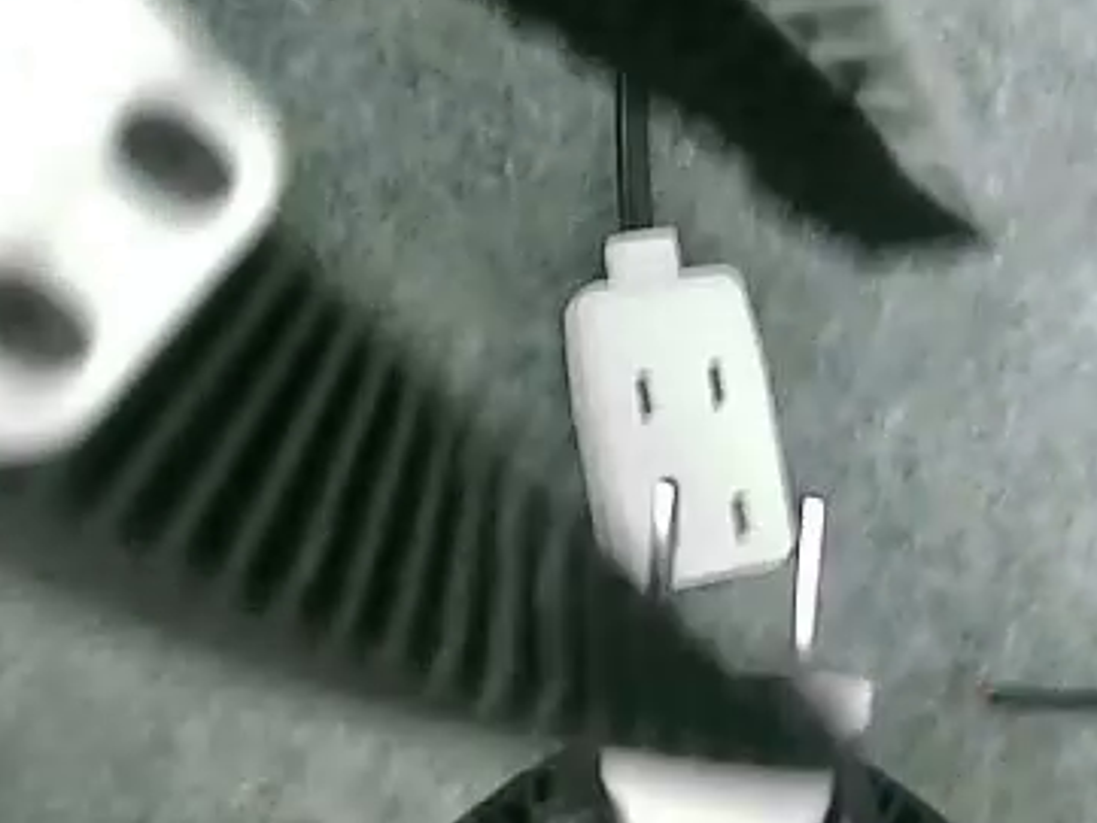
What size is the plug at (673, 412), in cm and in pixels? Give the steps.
Real size ~ 6.4 cm
Endpoints: (639, 231), (705, 580)
Apparent size = sqrt((705 - 639)**2 + (580 - 231)**2) = 355 px
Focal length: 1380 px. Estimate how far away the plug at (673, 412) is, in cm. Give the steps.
Depth = focal length * real size / apparent size = 1380 * 6.4 / 355 = 24.9 cm
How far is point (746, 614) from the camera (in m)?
0.260
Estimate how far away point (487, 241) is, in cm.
23.4
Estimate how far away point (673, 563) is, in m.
0.252
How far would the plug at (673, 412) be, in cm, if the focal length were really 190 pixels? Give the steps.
Depth = focal length * real size / apparent size = 190 * 6.4 / 355 = 3.4 cm
